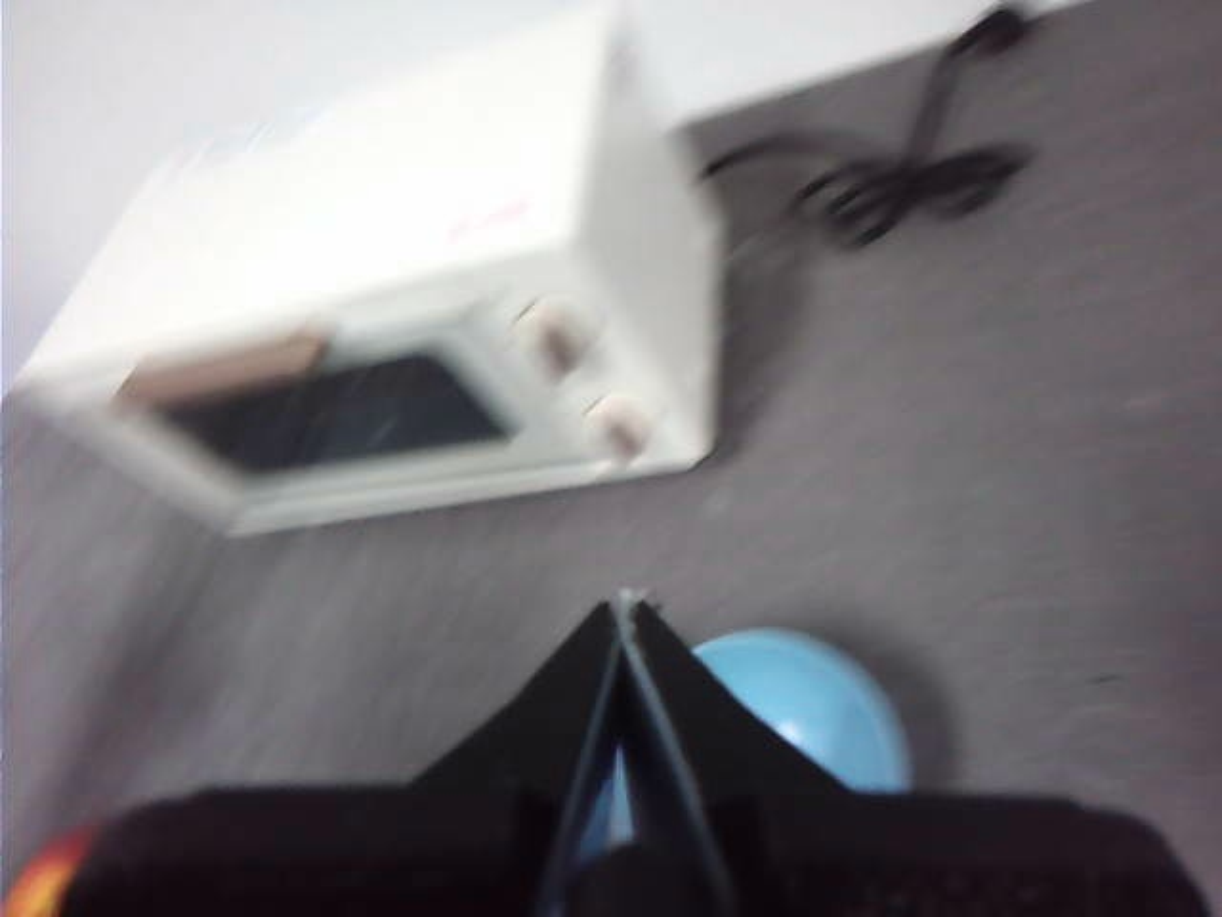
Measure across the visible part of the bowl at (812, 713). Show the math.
Real size ~ 10.0 cm
Opposite edges: (732, 632), (911, 770)
Size in pixels = sqrt((911 - 732)**2 + (770 - 632)**2) = 226 px
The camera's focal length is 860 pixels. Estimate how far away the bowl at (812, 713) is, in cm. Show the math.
Depth = focal length * real size / size in pixels = 860 * 10.0 / 226 = 38.1 cm
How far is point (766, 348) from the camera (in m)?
0.564
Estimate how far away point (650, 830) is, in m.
0.102
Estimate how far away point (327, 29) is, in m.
0.723
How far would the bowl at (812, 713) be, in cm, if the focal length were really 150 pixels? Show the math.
Depth = focal length * real size / size in pixels = 150 * 10.0 / 226 = 6.6 cm
